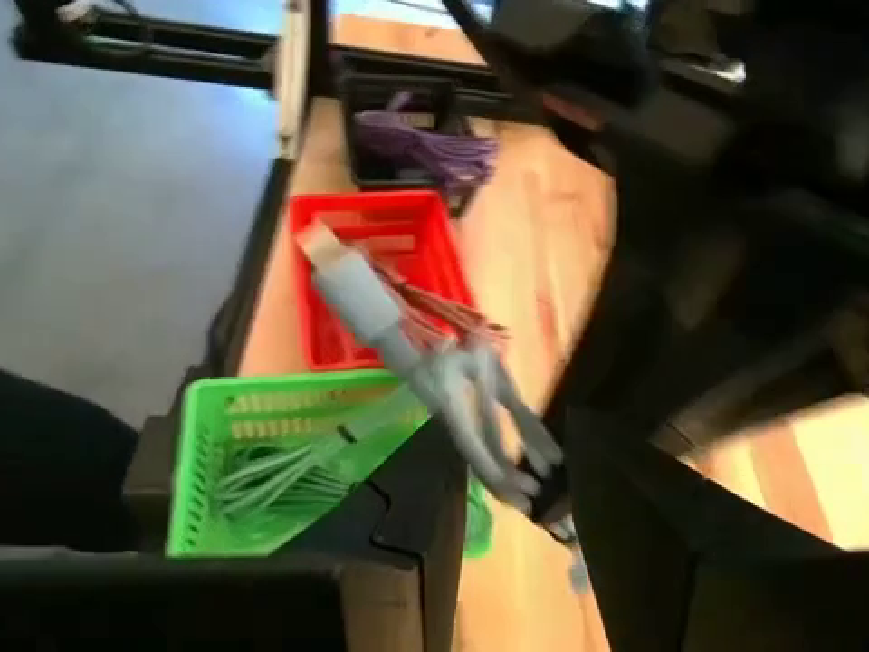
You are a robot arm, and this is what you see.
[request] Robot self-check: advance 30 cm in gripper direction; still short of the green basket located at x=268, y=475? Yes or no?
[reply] No
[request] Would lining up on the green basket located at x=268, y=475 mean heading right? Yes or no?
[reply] No
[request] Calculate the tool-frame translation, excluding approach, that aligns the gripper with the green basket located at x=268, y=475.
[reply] Left 12.4 cm, then down 14.1 cm
